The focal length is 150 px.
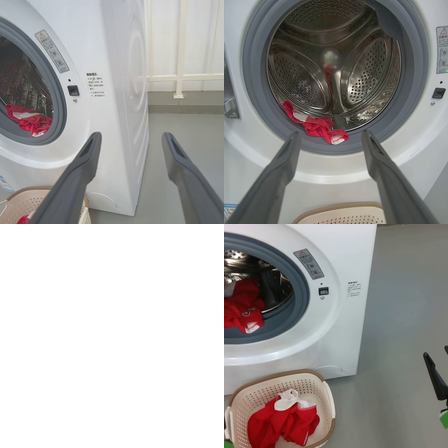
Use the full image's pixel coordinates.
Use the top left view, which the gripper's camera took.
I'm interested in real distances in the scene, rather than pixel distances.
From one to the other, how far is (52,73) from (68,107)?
0.253ft

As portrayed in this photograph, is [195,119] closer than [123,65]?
No

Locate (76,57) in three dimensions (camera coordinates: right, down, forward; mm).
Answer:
(-58, -91, 256)

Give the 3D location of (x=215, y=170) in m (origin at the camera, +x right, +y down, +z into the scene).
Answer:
(0.413, 0.235, 0.561)

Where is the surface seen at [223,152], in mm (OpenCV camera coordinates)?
(498, 184, 626)

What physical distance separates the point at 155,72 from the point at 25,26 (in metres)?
0.807

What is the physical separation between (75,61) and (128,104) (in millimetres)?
153

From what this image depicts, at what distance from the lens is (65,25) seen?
9.37 inches

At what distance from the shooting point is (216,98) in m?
0.888

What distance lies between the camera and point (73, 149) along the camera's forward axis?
1.336 ft

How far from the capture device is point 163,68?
923 mm

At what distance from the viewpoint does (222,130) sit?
0.741 meters

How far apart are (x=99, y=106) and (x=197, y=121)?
75.8 centimetres

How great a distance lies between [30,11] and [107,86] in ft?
0.581

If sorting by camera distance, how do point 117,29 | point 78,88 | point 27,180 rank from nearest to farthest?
point 117,29
point 78,88
point 27,180

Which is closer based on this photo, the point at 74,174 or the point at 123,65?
the point at 74,174

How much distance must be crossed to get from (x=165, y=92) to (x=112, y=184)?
0.798 meters

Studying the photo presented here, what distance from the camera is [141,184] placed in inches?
22.44

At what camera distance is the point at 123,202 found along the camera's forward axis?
1.406ft

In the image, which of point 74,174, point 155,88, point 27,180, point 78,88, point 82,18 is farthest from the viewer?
point 155,88

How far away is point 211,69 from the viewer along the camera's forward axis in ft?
2.817

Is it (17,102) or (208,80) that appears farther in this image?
(208,80)

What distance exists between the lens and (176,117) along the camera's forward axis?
90.4cm
